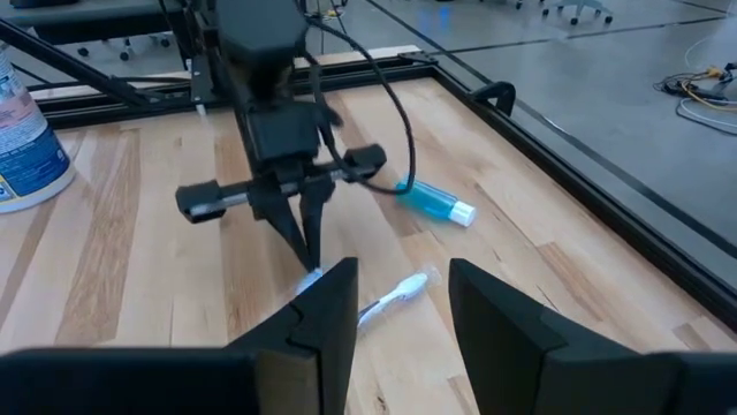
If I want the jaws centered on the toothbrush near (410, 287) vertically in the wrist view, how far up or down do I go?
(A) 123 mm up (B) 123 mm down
(B) 123 mm down
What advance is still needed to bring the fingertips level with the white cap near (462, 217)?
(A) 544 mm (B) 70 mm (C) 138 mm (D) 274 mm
(D) 274 mm
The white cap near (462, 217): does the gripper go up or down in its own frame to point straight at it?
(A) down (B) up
(A) down
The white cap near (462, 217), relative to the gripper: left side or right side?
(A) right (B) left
(A) right
